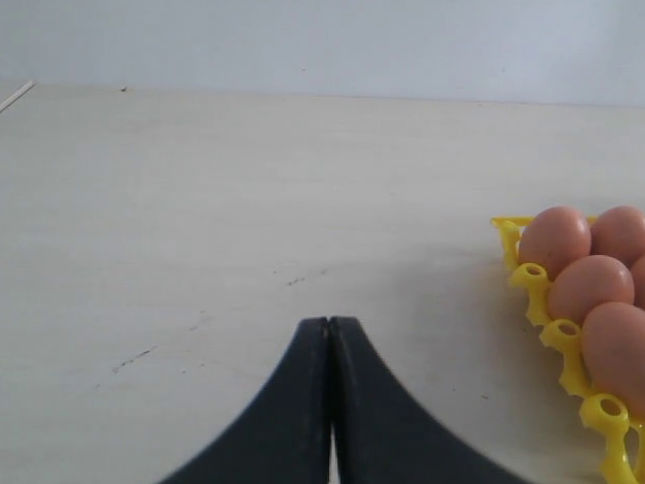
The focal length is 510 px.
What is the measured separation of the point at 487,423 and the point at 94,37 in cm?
59.4

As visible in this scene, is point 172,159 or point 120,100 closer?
point 172,159

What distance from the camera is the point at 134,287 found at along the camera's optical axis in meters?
0.36

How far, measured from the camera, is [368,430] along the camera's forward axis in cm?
7.3

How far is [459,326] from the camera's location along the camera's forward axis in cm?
34.5

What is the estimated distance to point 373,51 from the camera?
0.61m

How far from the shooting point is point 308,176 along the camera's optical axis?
491mm

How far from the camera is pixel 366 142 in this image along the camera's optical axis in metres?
0.55

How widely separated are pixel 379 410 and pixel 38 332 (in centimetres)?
31.2

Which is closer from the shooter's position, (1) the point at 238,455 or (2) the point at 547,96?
(1) the point at 238,455

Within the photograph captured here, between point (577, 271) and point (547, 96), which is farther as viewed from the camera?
point (547, 96)

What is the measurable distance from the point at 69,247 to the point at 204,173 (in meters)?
0.14

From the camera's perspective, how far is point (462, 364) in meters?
0.32

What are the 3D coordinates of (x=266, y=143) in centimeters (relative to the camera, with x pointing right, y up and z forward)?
(-6.0, 10.5, 54.0)

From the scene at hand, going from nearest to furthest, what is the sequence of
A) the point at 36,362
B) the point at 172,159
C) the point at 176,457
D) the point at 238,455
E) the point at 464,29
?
the point at 238,455 < the point at 176,457 < the point at 36,362 < the point at 172,159 < the point at 464,29

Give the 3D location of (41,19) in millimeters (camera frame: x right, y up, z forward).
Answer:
(-331, 263, 594)

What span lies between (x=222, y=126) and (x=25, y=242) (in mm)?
245

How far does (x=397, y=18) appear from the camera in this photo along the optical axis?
0.59 m

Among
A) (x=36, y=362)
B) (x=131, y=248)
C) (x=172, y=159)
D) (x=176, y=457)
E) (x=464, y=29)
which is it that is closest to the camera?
(x=176, y=457)

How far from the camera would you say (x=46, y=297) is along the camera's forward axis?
0.35m

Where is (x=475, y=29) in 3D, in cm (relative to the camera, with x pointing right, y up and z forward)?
(18.3, 25.6, 60.4)

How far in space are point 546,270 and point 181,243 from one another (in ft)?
0.87

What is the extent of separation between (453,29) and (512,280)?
39.3 cm
